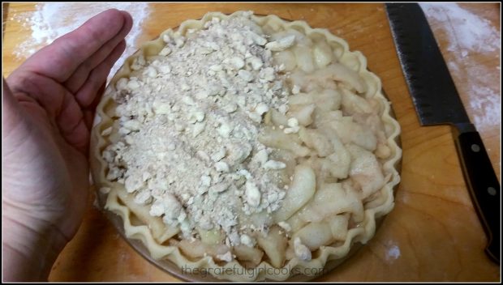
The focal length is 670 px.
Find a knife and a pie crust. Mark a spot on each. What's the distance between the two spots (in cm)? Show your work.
Knife: pixel (446, 110), depth ≈ 58.2 cm
Pie crust: pixel (207, 261), depth ≈ 47.0 cm
Gap across the image ≈ 23.0 cm
Depth gap = 58.2 - 47.0 = 11.2 cm
Straight-line distance = sqrt(gap across the image^2 + depth gap^2) = sqrt(23.0^2 + 11.2^2) = 25.6 cm
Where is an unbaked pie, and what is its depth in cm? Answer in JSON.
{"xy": [247, 147], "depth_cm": 48.5}
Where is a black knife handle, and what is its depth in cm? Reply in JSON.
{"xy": [482, 186], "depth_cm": 54.1}
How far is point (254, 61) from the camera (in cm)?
52.2
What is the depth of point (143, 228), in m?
0.480
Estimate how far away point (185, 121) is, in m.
0.496
